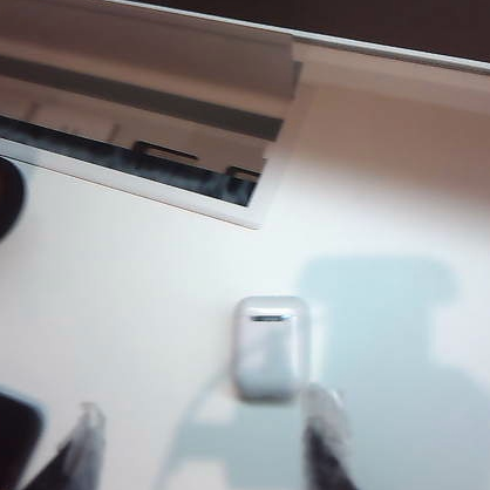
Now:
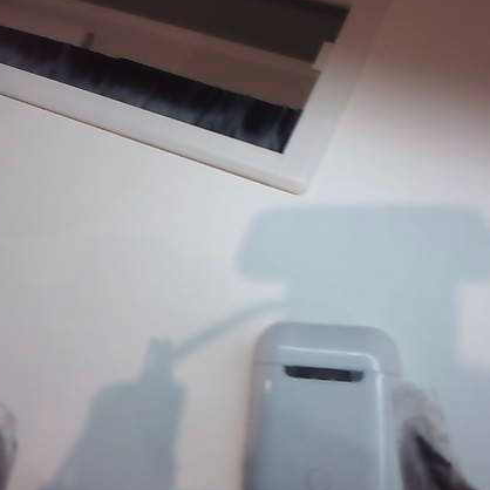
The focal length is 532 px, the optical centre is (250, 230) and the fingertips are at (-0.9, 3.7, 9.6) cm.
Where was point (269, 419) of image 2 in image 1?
[242, 342]
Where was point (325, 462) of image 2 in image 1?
[269, 360]
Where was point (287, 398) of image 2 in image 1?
[250, 331]
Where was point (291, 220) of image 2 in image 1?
[253, 244]
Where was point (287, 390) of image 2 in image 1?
[251, 328]
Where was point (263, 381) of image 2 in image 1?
[238, 324]
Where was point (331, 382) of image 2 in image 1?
[272, 322]
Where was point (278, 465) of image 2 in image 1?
[246, 363]
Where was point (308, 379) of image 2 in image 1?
[262, 321]
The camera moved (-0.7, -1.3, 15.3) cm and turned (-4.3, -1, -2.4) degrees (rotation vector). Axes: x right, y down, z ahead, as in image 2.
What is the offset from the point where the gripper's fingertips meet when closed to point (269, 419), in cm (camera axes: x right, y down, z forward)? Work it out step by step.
In image 1: (242, 342)
Lens distortion: small
With the camera's turn undone = (242, 342) rotated by (4.3, 1, 2.4) degrees = (248, 301)
Parallax in y = 301 − 419 = -118 px
Pixels from centre = 301 − 230 = 71 px
Depth = (focal length × move down − pixels from centre × move ahead) / parallax = (532 × (-1.3) − 71 × 15.3) / (-118) = (-691.6 − 1086.3) / (-118) = -1777.9 / (-118) = 15.1 cm
Right of the camera = (x − centre x) × depth / focal length = (269 − 250) × 15.1 / 532 = 0.5 cm
Down from the camera = (y − centre y) × depth / focal length = (419 − 230) × 15.1 / 532 = 5.4 cm
From the fingertips = (right, down, depth) − fingertips = (0.5, 5.4, 15.1) − (-0.9, 3.7, 9.6) = (1.4, 1.7, 5.5) cm
Between the fingers? no
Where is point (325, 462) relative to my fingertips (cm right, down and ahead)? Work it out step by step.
In image 1: (269, 360)
Lens distortion: small
With the camera's turn undone = (269, 360) rotated by (4.3, 1, 2.4) degrees = (273, 319)
Parallax in y = 319 − 462 = -143 px
Pixels from centre = 319 − 230 = 89 px
Depth = (focal length × move down − pixels from centre × move ahead) / parallax = (532 × (-1.3) − 89 × 15.3) / (-143) = (-691.6 − 1361.7) / (-143) = -2053.3 / (-143) = 14.4 cm
Right of the camera = (x − centre x) × depth / focal length = (325 − 250) × 14.4 / 532 = 2.0 cm
Down from the camera = (y − centre y) × depth / focal length = (462 − 230) × 14.4 / 532 = 6.3 cm
From the fingertips = (right, down, depth) − fingertips = (2.0, 6.3, 14.4) − (-0.9, 3.7, 9.6) = (2.9, 2.6, 4.8) cm
Between the fingers? no
